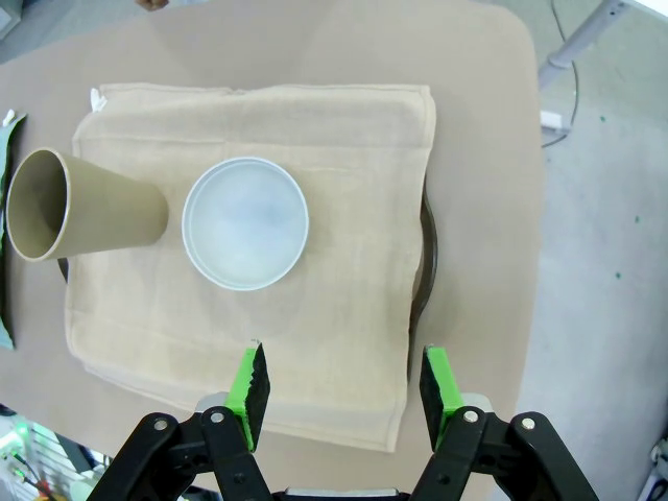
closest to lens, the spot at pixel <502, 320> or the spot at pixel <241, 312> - the spot at pixel <502, 320>
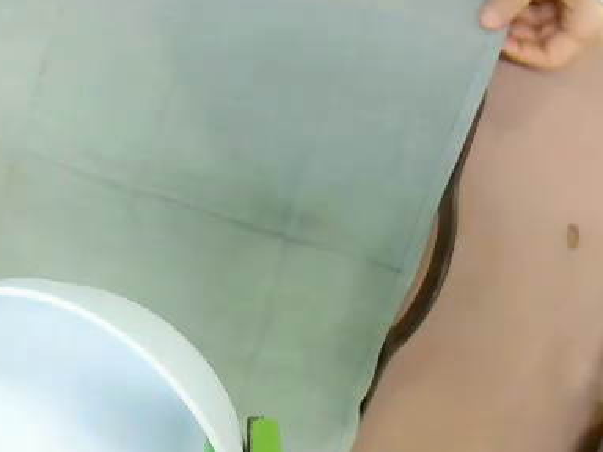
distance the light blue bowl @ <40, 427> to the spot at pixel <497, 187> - 11.5 inches
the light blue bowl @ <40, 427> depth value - 6.4 inches
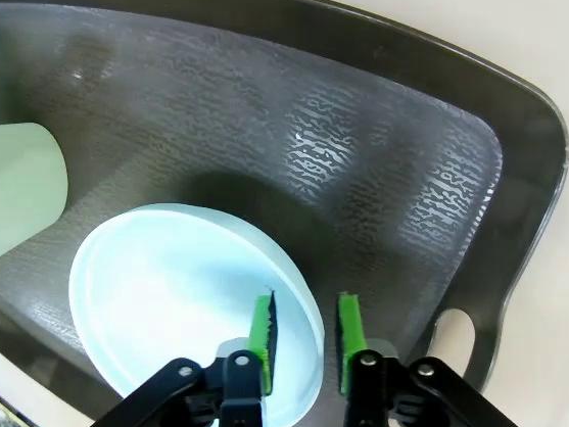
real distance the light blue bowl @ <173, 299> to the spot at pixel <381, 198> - 4.3 inches
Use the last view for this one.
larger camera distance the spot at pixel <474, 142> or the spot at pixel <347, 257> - the spot at pixel <347, 257>
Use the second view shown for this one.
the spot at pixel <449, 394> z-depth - 14.5 inches
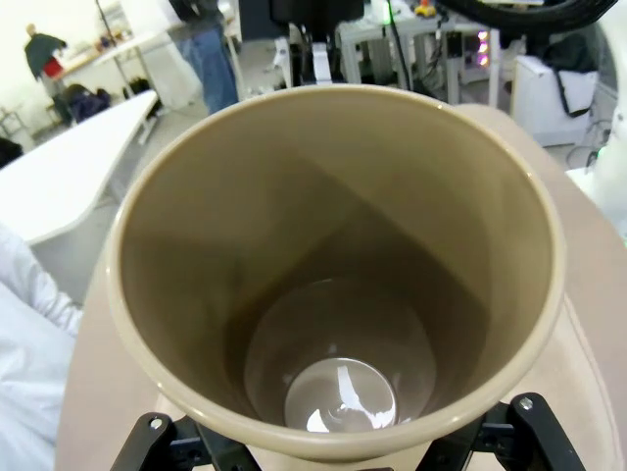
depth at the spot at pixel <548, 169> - 14.3 inches
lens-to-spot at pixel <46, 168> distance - 28.4 inches
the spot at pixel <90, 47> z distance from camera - 116.4 inches
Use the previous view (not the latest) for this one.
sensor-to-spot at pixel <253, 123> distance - 6.1 inches
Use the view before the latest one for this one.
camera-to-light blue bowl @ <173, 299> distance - 6.9 inches
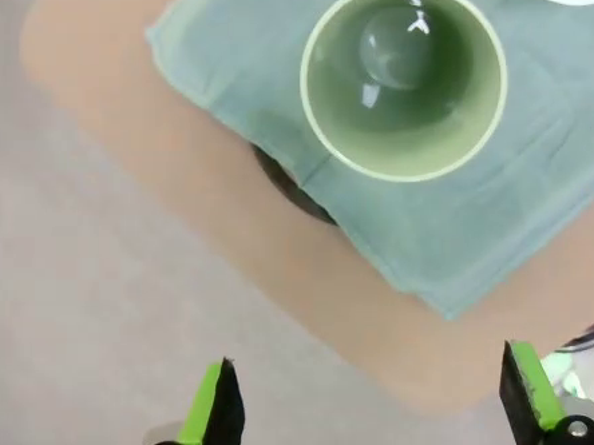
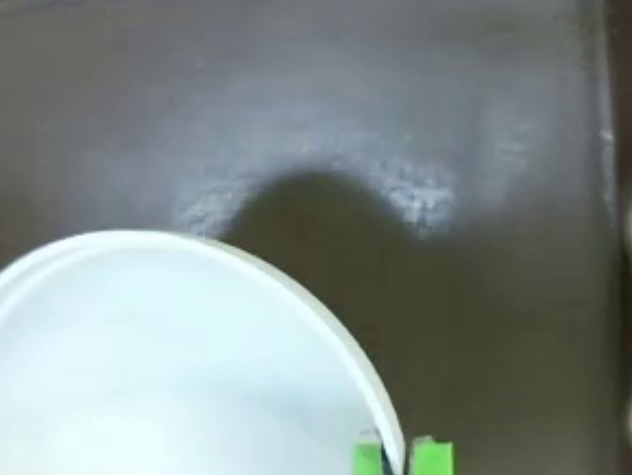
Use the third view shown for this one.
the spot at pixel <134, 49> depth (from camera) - 6.3 inches
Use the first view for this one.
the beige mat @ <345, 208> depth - 14.3 inches
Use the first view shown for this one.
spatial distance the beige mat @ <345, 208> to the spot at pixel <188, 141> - 7.6 inches
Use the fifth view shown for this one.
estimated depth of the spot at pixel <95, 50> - 14.5 inches
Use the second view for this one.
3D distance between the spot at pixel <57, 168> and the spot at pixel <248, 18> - 7.3 inches
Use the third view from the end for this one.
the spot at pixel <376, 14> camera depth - 61.7 inches
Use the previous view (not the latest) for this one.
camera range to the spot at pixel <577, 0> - 10.4 inches
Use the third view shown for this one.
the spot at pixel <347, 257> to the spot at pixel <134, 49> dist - 5.6 inches
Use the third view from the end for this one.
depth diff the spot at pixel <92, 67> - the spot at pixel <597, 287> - 97.3 inches
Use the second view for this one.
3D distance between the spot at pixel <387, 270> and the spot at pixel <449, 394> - 3.7 inches
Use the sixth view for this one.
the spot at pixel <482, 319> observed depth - 9.7 inches
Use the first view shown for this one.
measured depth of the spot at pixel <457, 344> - 13.7 inches
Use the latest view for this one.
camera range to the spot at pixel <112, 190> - 10.8 inches
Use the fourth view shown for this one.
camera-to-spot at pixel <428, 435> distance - 2.4 inches
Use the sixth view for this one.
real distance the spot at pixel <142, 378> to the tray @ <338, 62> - 4.6 inches
